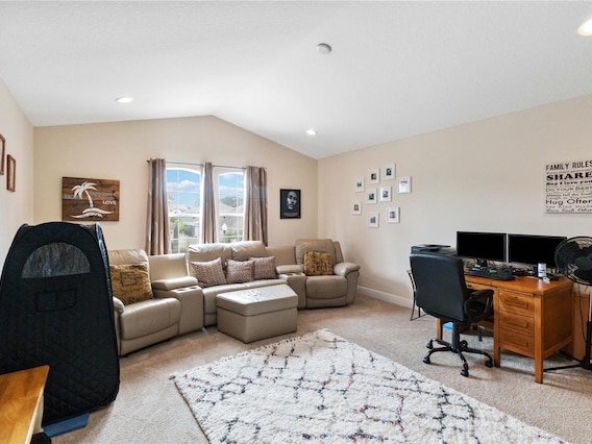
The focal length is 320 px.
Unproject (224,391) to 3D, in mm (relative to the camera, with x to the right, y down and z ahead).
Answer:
(-542, 1300, 2479)

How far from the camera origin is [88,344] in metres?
2.24

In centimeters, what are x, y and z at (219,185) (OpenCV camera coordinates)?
(-126, -61, 537)

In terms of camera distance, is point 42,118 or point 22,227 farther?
point 42,118

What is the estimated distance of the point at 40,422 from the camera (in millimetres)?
1821

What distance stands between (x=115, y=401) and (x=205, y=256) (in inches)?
90.2

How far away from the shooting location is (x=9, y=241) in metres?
2.78

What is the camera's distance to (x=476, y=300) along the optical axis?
294 cm

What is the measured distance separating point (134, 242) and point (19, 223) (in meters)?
1.53

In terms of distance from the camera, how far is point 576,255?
2.59 meters

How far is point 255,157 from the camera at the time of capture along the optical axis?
567 cm

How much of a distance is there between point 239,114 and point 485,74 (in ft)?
11.0

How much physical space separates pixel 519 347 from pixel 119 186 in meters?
4.97

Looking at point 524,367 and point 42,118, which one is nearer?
point 524,367

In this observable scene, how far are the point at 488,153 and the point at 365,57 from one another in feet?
6.18

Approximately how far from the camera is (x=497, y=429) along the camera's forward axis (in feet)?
6.41

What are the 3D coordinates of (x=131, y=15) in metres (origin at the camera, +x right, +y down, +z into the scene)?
(-0.96, -1.22, 1.93)

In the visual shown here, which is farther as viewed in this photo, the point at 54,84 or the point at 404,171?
the point at 404,171

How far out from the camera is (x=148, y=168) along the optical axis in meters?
4.70

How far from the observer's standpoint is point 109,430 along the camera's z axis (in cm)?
209

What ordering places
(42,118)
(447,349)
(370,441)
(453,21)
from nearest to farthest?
(370,441) → (453,21) → (447,349) → (42,118)

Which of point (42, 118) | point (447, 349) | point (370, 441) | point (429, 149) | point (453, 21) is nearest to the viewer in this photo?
point (370, 441)

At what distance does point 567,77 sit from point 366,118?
2131 mm
